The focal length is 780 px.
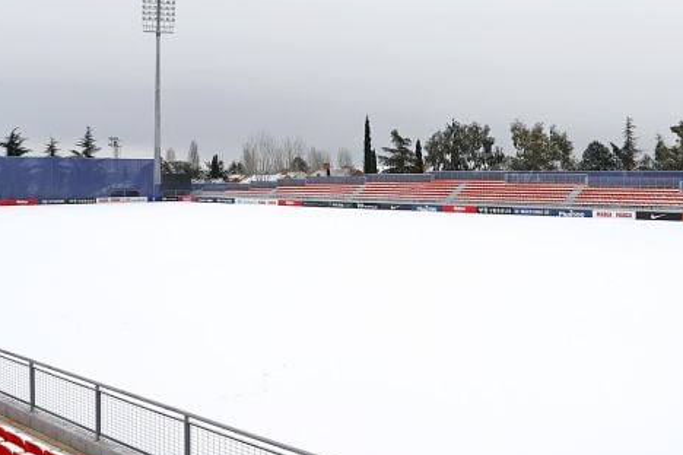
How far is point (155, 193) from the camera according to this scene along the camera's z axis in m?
59.4

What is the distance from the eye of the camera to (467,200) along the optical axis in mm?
52226

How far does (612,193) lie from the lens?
47055 mm

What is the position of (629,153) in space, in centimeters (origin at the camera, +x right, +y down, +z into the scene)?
(2817, -740, 7494)

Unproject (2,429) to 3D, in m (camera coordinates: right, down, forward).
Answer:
(-2.86, 1.68, 6.84)

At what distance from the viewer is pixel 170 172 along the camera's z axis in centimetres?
7465

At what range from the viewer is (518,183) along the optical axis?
2107 inches

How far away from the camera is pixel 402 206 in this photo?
177 ft

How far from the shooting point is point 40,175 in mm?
54573

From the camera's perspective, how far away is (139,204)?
183ft

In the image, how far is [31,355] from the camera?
37.8 ft

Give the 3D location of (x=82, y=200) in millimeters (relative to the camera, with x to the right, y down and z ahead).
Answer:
(-18556, -2157, 56458)
